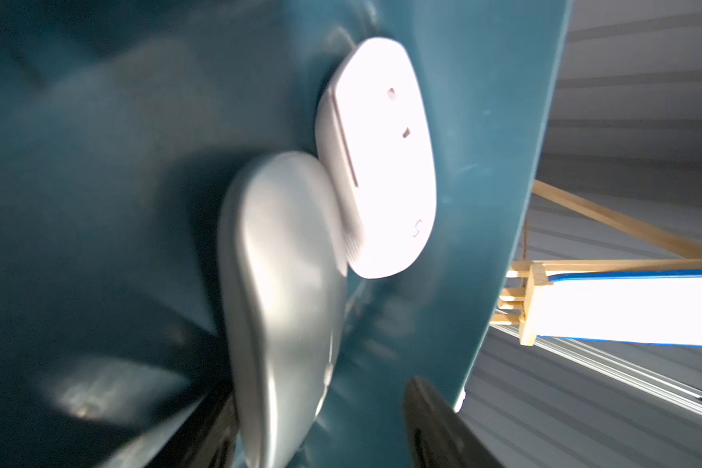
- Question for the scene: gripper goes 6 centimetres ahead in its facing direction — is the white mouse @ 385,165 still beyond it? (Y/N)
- N
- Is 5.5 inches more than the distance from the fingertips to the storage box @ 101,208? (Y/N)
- Y
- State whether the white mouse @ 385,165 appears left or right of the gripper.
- Right, that's it.
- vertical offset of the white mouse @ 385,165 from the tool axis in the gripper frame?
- The gripper should go 66 millimetres up.
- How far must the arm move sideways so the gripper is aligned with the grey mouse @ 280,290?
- About 11 millimetres left.
